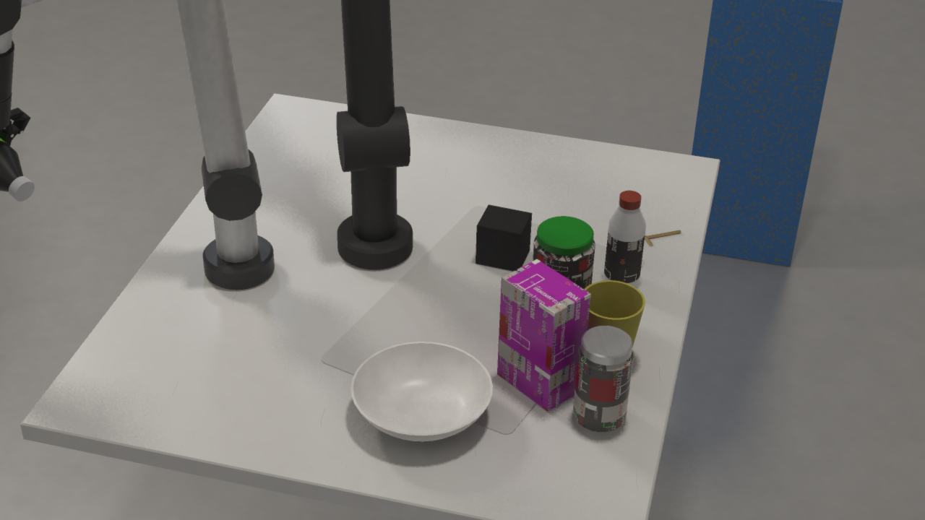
**Question:** In three-dimensional space, how far apart are the hex key @ <659, 235> and the bowl @ <421, 390> (m)?
**Answer:** 0.50

**Question:** Work out how far the bowl @ <421, 390> is from the camera's viewpoint. (in m)
**Answer:** 1.76

**Question:** The hex key @ <659, 235> and the jar @ <603, 378>: which is further from the camera?
**Answer:** hex key

**Question:** How far off is pixel <871, 245> from the jar @ <603, 378> (m)?
**Answer:** 1.92

**Question:** How much more distant than pixel <362, 32> is pixel <724, 397> (m)?
**Answer:** 1.09

**Question:** How far into the scene is the bottle @ <626, 240>, counting from the camera (m)?
**Answer:** 1.89

**Question:** From the camera's point of view, which is nearer: pixel <756, 422> or pixel <376, 235>?
**Answer:** pixel <376, 235>

